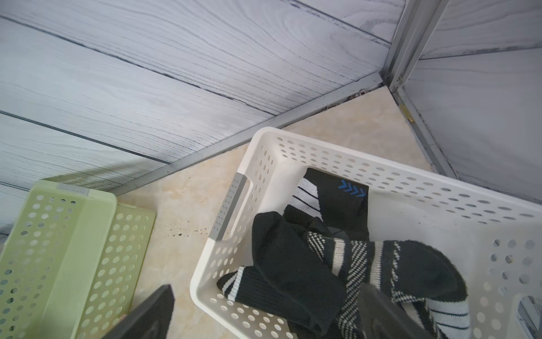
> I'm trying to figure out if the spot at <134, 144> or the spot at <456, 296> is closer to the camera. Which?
spot at <456, 296>
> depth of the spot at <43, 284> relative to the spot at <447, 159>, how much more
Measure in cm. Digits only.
6.0
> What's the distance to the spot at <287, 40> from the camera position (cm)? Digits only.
22.7
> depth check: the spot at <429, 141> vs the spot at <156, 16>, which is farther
spot at <429, 141>
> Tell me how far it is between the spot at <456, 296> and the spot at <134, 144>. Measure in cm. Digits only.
44.6
